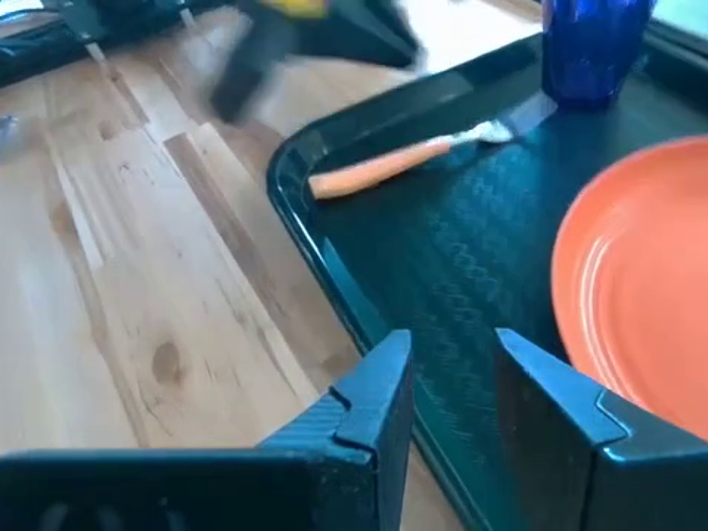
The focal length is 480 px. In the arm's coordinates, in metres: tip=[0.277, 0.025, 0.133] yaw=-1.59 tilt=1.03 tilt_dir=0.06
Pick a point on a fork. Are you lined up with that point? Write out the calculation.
Fork: pixel (390, 162)
Where the gripper would land if it went straight down: (473, 494)
Error right in the picture ~ -0.044 m
Error up in the picture ~ 0.228 m
Picture right, in the arm's axes = (cos(yaw), sin(yaw)) = (cos(-1.59), sin(-1.59)) = (-0.019, -1.000)
Picture up, in the arm's axes = (-sin(yaw), cos(yaw)) = (1.000, -0.019)
Move = error right * picture right + error up * picture up = -0.044 * (-0.019, -1.000) + 0.228 * (1.000, -0.019) = (0.229, 0.040) m
Target = tip + move = (0.277, 0.025) + (0.229, 0.040) = (0.506, 0.065) m
Length of the move = sqrt(0.229**2 + 0.040**2) = 0.232 m
Lined up (within 0.02 m)? 0.232 >= 0.02, so no
